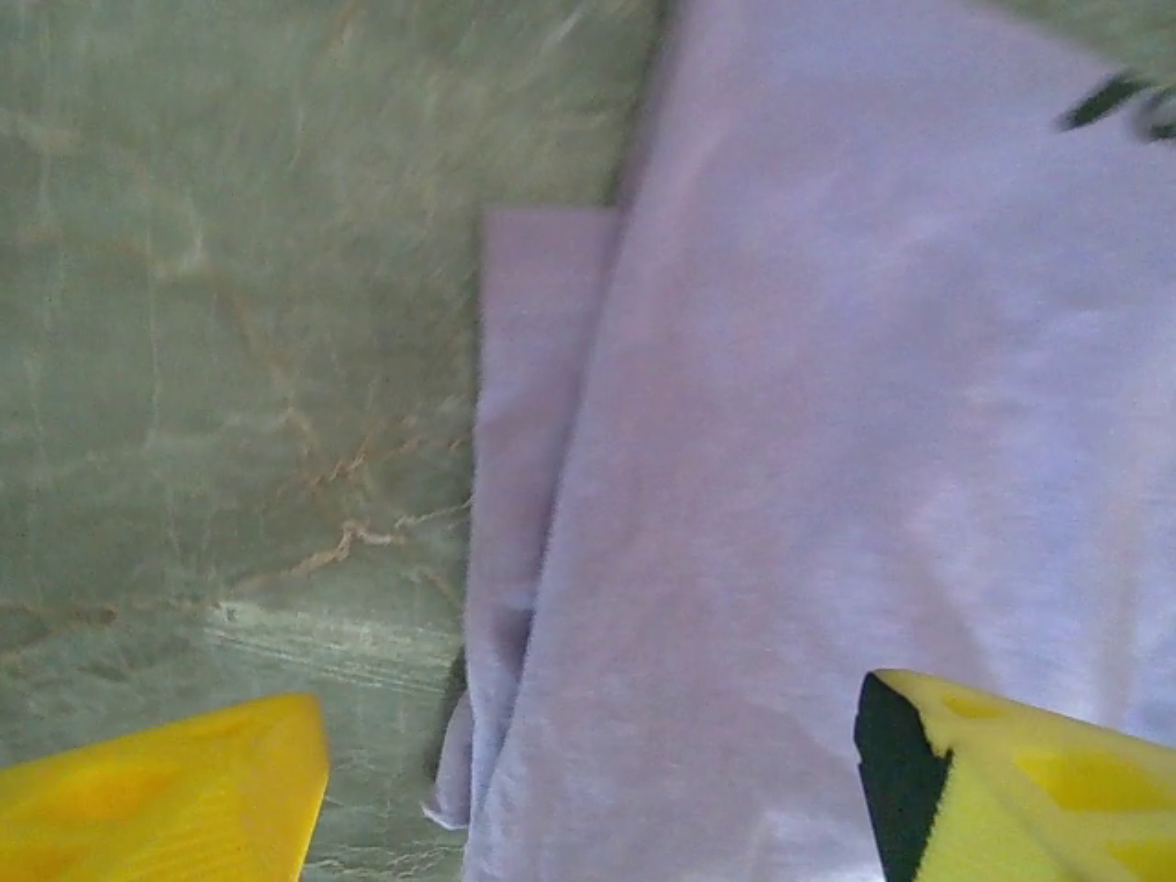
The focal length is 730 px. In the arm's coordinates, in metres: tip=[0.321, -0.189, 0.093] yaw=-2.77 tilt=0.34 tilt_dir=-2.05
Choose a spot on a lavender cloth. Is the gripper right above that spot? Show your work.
Lavender cloth: at (855, 427)
Where the gripper would land: (503, 514)
Error right in the picture ≈ 0.081 m
Error up in the picture ≈ 0.019 m
Picture right, in the arm's axes = (cos(yaw), sin(yaw)) = (cos(-2.77), sin(-2.77)) = (-0.932, -0.363)
Picture up, in the arm's axes = (-sin(yaw), cos(yaw)) = (0.363, -0.932)
Move = error right × picture right + error up × picture up = 0.081 × (-0.932, -0.363) + 0.019 × (0.363, -0.932) = (-0.069, -0.047) m
Target = tip + move = (0.321, -0.189) + (-0.069, -0.047) = (0.252, -0.236) m
Distance to move = √((-0.069)² + (-0.047)²) = 0.083 m
Lined up (within 0.02 m)? 0.083 ≥ 0.02, so no
